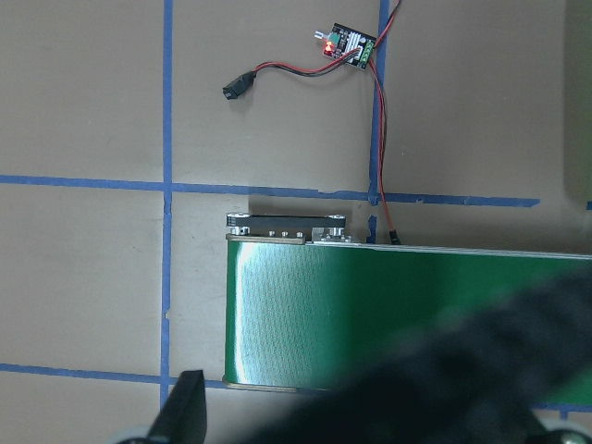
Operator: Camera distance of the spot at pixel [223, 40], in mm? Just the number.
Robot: 484
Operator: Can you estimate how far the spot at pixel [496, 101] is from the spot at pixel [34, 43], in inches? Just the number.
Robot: 21.0
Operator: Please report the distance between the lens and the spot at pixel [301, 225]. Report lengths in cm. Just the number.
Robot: 44.7
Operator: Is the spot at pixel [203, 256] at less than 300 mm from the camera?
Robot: no
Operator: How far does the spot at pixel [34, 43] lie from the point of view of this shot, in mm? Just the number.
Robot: 500
